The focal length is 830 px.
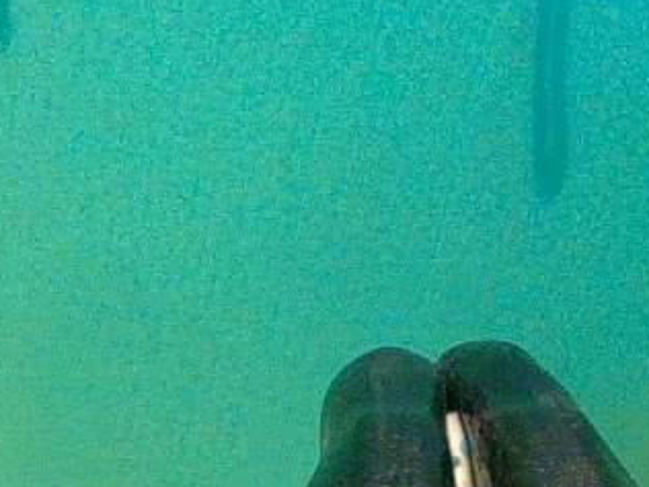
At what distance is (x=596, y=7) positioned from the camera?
0.130m

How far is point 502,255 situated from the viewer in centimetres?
13.6

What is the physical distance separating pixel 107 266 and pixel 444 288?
0.064 meters

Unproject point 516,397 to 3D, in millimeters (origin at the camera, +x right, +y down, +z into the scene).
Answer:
(18, 15, 77)

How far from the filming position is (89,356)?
0.535ft

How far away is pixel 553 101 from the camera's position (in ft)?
0.435

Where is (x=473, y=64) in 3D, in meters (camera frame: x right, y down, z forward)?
(0.024, -0.029, 0.136)

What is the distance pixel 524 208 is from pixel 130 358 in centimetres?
7.9

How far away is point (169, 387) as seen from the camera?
0.519 feet

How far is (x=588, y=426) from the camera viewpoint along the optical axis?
7.6 centimetres

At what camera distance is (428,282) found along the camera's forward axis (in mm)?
141

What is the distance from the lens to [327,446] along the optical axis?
7.8cm

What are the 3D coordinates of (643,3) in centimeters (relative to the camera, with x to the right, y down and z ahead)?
(4.9, -3.6, 12.8)

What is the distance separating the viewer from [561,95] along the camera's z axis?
0.132m

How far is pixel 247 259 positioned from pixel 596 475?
0.094 meters
